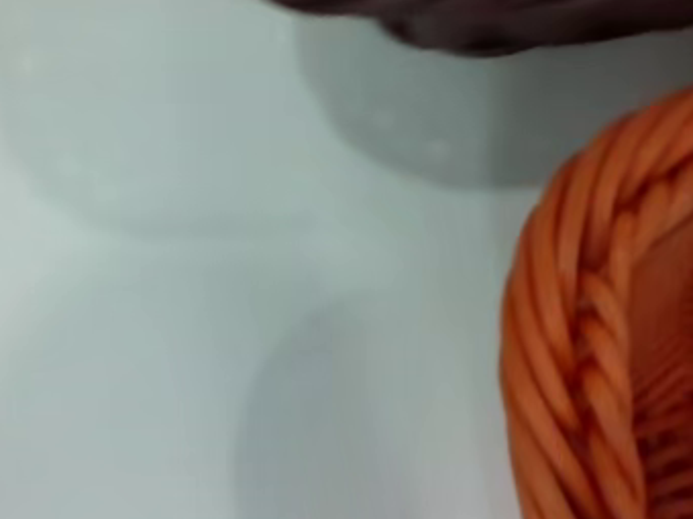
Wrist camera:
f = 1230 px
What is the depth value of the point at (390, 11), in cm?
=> The point at (390, 11) sits about 16.1 centimetres away.
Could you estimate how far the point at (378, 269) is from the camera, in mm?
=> Maybe 250 millimetres.
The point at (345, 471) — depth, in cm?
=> I'd estimate 24.4 centimetres.
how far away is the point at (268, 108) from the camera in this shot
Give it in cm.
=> Somewhere near 25.3 centimetres.
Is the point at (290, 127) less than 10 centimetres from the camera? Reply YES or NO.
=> NO
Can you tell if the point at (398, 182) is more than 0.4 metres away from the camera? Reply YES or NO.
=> NO
